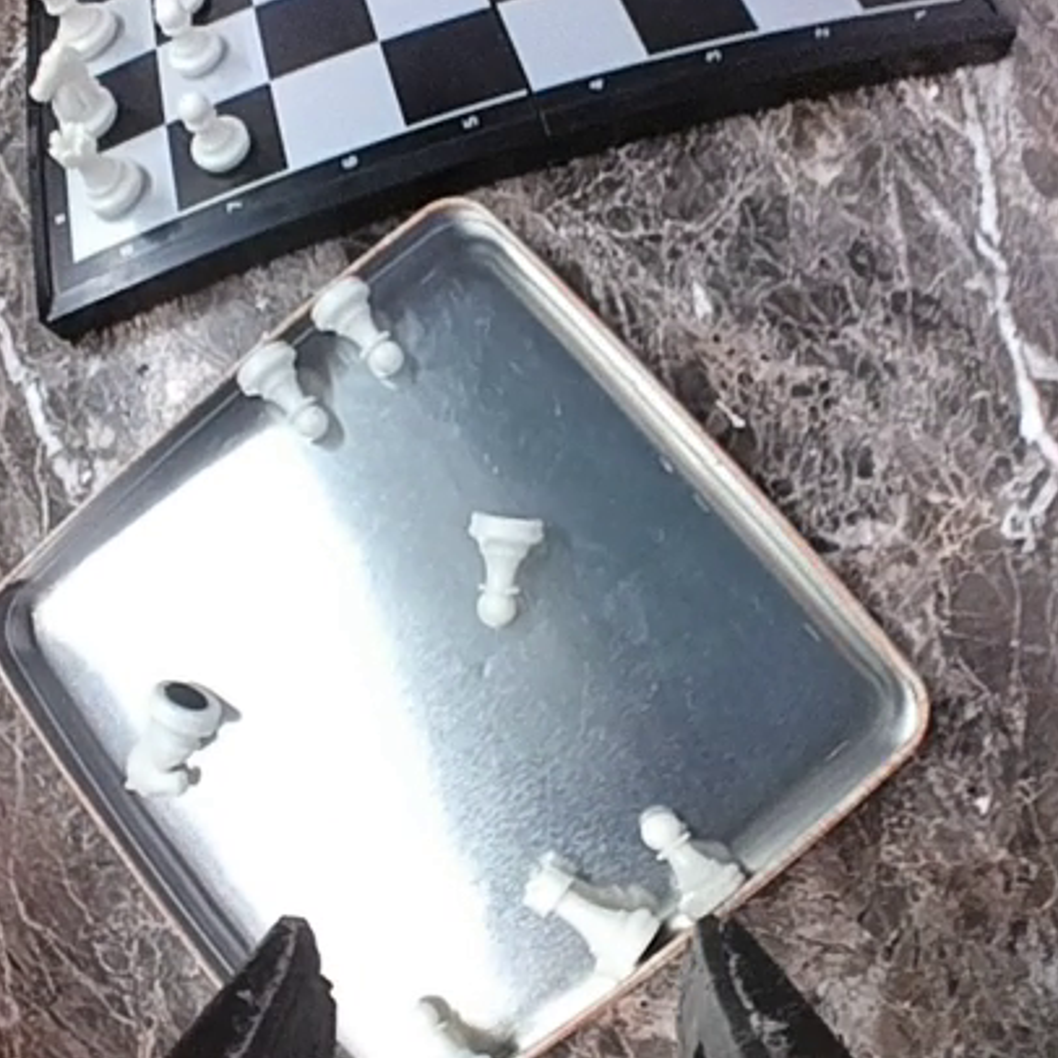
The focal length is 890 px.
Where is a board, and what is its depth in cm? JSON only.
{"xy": [431, 35], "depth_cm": 21.5}
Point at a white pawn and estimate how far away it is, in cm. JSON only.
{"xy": [345, 303], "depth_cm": 20.4}
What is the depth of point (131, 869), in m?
0.19
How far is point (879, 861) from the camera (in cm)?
18.2
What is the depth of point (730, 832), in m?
0.19
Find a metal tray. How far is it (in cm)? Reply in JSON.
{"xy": [686, 663], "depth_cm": 19.4}
